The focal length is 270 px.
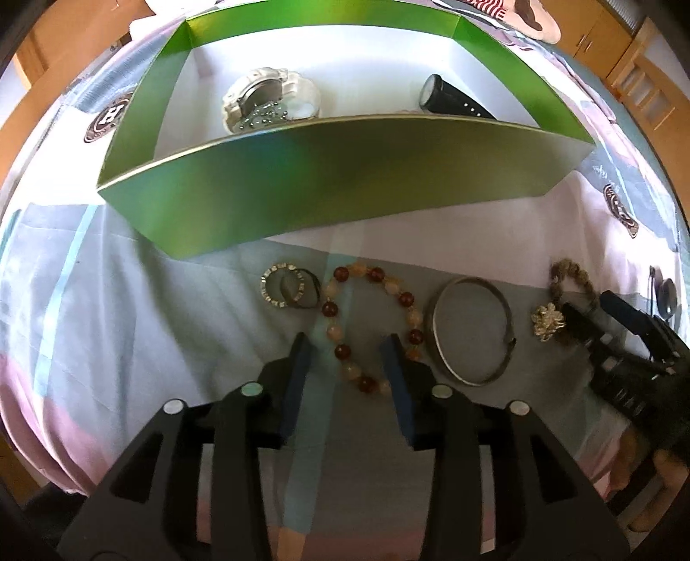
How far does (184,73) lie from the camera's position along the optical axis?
0.135 meters

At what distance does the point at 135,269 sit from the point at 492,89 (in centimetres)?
31.8

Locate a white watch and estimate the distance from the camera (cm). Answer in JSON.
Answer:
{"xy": [268, 97], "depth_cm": 14.2}

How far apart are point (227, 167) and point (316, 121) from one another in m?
0.033

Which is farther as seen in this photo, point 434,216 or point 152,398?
point 434,216

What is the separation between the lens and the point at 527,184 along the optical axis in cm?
14.2

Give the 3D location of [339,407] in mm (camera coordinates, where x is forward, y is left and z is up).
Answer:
(113, 2, -61)

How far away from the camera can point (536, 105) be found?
140 millimetres

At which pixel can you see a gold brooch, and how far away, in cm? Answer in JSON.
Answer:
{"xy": [548, 322], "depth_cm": 12.6}

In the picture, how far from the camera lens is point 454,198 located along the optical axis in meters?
0.143

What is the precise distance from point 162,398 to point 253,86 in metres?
0.184

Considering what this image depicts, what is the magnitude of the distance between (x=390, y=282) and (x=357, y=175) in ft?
0.188

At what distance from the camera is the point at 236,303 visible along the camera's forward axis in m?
0.123

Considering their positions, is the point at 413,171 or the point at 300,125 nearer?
the point at 300,125

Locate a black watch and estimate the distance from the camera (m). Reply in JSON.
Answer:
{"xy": [453, 103], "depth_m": 0.156}

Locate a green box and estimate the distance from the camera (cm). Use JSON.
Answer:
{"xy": [345, 168], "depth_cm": 9.6}

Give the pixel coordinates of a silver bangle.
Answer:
(472, 337)

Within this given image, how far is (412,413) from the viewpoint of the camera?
6.8 cm

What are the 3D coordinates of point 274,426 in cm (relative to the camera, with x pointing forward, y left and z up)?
(6.3, 2.0, -4.2)

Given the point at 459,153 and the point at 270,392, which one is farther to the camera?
the point at 459,153

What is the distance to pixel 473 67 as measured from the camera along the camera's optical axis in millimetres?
186

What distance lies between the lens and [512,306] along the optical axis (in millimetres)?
137
